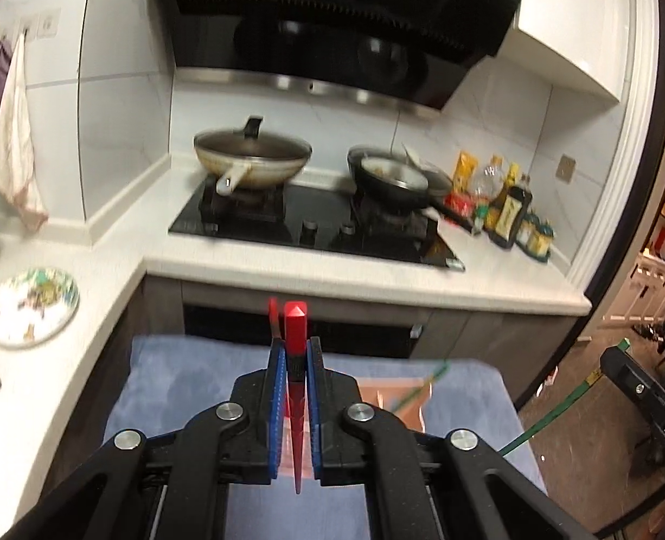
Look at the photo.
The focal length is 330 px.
Can you tell how far the stove at pixel (x=316, y=227) is from the camera? Roughly is fine. Somewhere near 79 cm.
Which sits further from the lens, the spot at pixel (x=187, y=290) or the spot at pixel (x=57, y=80)? That would be the spot at pixel (x=187, y=290).
the depth at the spot at pixel (x=108, y=237)? Roughly is fine. 62 cm.
How much is the distance from the spot at pixel (x=57, y=80) to the stove at pixel (x=316, y=227)? Roughly is fine. Roughly 66 cm.
Taking depth into account, what's the distance between the spot at pixel (x=187, y=290) and the spot at pixel (x=422, y=351)? Roughly is fine. Somewhere around 62 cm.
depth of the spot at pixel (x=327, y=187)
Roughly is fine. It's 115 cm away.
Out of the spot at pixel (x=109, y=199) and the spot at pixel (x=422, y=351), which one is the farther away? Probably the spot at pixel (x=422, y=351).
How far away does the spot at pixel (x=146, y=271) sit from the point where this was shot? Roughly is fine. Its depth is about 62 cm.
